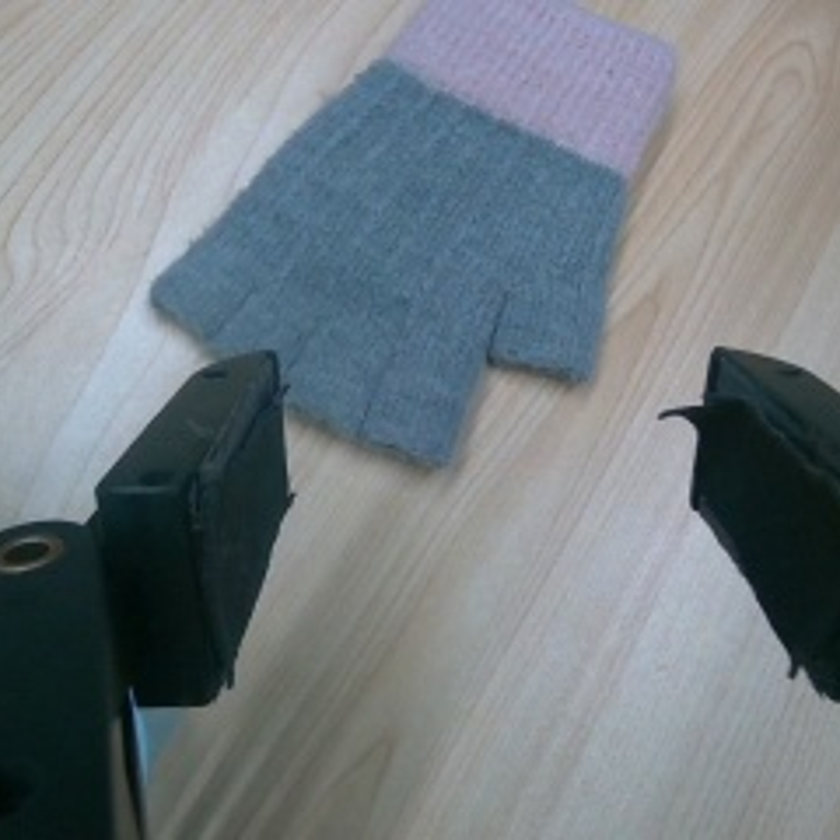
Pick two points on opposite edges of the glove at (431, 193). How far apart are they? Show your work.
Actual size ~ 10.5 cm
Endpoints: (332, 102), (598, 346)
Apparent size = sqrt((598 - 332)**2 + (346 - 102)**2) = 361 px
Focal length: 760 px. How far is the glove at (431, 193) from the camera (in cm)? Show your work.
Depth = focal length * actual size / apparent size = 760 * 10.5 / 361 = 22.1 cm
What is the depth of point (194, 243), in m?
0.208
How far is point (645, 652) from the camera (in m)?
0.193
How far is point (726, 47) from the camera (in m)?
0.259
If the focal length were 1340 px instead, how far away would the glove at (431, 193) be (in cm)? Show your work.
Depth = focal length * actual size / apparent size = 1340 * 10.5 / 361 = 39.0 cm
